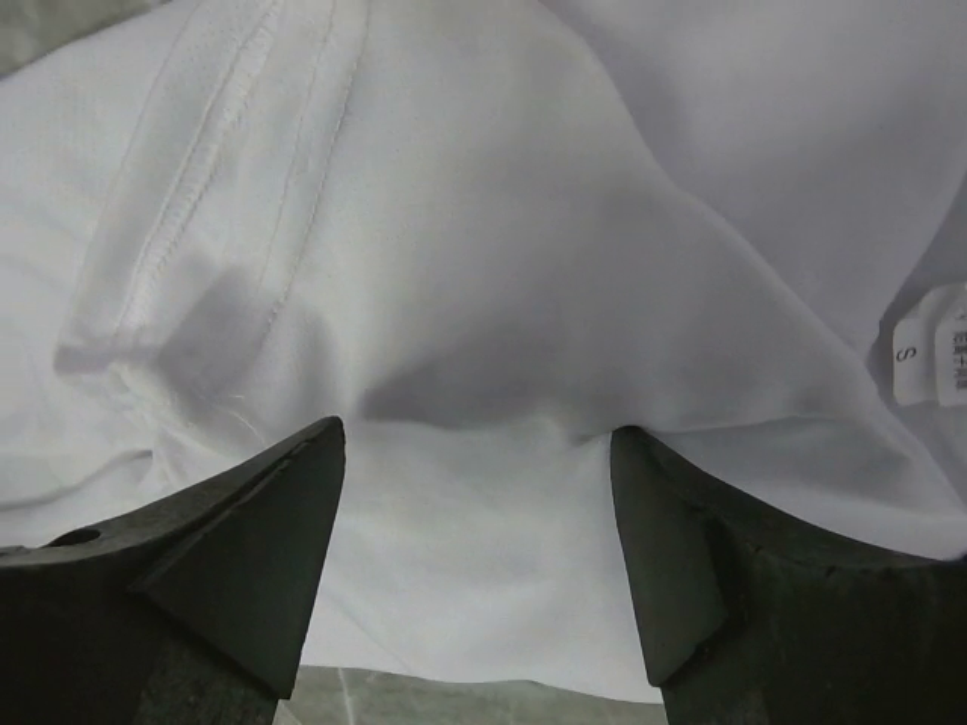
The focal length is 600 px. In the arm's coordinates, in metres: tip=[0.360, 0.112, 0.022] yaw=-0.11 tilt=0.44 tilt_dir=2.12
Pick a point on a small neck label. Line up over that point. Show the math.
Small neck label: pixel (925, 352)
Spot straight below the gripper: (474, 431)
Error right in the image ≈ 0.095 m
Error up in the image ≈ 0.031 m
Image right, in the arm's axes = (cos(yaw), sin(yaw)) = (cos(-0.11), sin(-0.11)) = (0.994, -0.110)
Image up, in the arm's axes = (-sin(yaw), cos(yaw)) = (0.110, 0.994)
Move = error right × image right + error up × image up = 0.095 × (0.994, -0.110) + 0.031 × (0.110, 0.994) = (0.098, 0.020) m
Target = tip + move = (0.360, 0.112) + (0.098, 0.020) = (0.458, 0.132) m
Distance to move = √(0.098² + 0.020²) = 0.100 m
Lined up before the move (within 0.02 m)? 0.100 ≥ 0.02, so no
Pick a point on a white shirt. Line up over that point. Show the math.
White shirt: pixel (499, 302)
Spot straight below the gripper: (474, 431)
Error right in the image ≈ 0.005 m
Error up in the image ≈ 0.034 m
Image right, in the arm's axes = (cos(yaw), sin(yaw)) = (cos(-0.11), sin(-0.11)) = (0.994, -0.110)
Image up, in the arm's axes = (-sin(yaw), cos(yaw)) = (0.110, 0.994)
Move = error right × image right + error up × image up = 0.005 × (0.994, -0.110) + 0.034 × (0.110, 0.994) = (0.009, 0.033) m
Target = tip + move = (0.360, 0.112) + (0.009, 0.033) = (0.369, 0.145) m
Distance to move = √(0.009² + 0.033²) = 0.034 m
Lined up before the move (within 0.02 m)? 0.034 ≥ 0.02, so no
